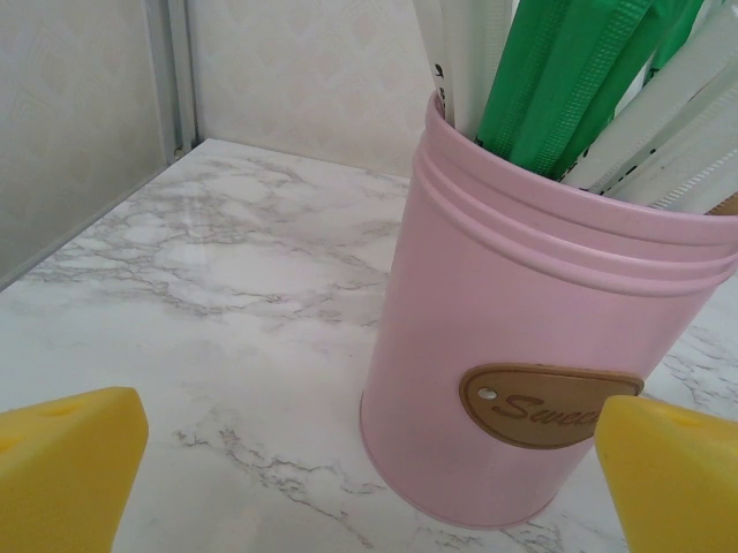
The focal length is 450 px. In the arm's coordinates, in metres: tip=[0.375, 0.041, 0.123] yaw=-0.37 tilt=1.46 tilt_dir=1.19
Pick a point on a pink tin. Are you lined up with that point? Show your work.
Pink tin: pixel (542, 347)
Going straight down, the gripper lands: below the picture
Gap right in the picture ≈ 0.048 m
Gap up in the picture ≈ 0.031 m
Picture right, in the arm's axes = (cos(yaw), sin(yaw)) = (cos(-0.37), sin(-0.37)) = (0.932, -0.362)
Picture up, in the arm's axes = (-sin(yaw), cos(yaw)) = (0.362, 0.932)
Move = gap right · picture right + gap up · picture up = 0.048 · (0.932, -0.362) + 0.031 · (0.362, 0.932) = (0.056, 0.012) m
New position = tip + move = (0.375, 0.041) + (0.056, 0.012) = (0.431, 0.053) m
Length of the move = √(0.056² + 0.012²) = 0.057 m
Lined up (within 0.02 m)? 0.057 ≥ 0.02, so no
